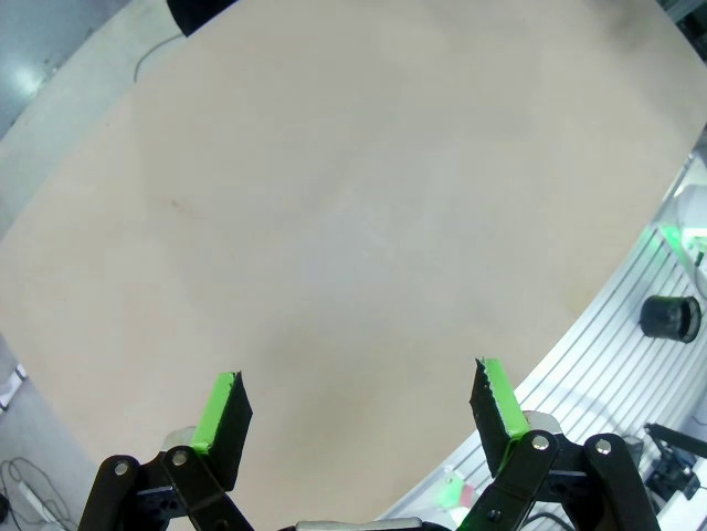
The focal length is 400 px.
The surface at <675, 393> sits 0.61 metres from the camera.
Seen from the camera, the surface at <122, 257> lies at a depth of 0.42 metres.
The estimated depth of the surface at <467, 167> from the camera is 0.45 metres.
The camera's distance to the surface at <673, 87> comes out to 0.48 metres.
